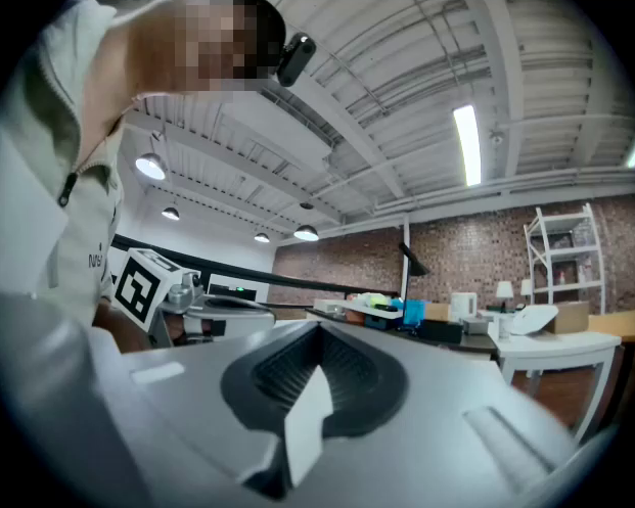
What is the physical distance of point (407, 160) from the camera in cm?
204.1

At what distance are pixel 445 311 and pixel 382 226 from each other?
3.00 m

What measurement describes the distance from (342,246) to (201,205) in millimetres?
5342

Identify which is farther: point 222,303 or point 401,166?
point 401,166

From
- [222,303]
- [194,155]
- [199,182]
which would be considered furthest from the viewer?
[199,182]

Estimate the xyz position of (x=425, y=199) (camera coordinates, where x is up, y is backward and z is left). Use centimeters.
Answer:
(95.5, -232.8, -193.9)

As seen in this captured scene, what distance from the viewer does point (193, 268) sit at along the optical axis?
794mm

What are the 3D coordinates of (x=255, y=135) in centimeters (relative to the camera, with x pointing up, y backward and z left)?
(172.0, -180.9, 91.3)

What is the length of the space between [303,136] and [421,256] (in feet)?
9.14

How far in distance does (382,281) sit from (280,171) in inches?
122.16

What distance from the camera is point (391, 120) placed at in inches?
57.27

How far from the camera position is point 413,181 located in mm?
2450

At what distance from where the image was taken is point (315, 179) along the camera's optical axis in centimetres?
299.6

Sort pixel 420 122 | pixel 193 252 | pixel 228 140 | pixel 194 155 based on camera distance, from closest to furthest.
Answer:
1. pixel 420 122
2. pixel 228 140
3. pixel 194 155
4. pixel 193 252

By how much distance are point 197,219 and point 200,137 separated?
12.410ft

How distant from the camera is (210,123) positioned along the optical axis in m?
1.69

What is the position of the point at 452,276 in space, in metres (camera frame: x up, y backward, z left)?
(-0.395, -2.081, -2.247)

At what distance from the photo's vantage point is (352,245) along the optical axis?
12.778 feet

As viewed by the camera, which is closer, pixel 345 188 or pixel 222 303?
pixel 222 303

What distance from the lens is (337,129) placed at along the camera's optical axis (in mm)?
1538

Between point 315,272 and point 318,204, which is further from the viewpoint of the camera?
point 315,272

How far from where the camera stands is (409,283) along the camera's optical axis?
262.1cm

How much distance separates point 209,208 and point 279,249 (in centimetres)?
342.0
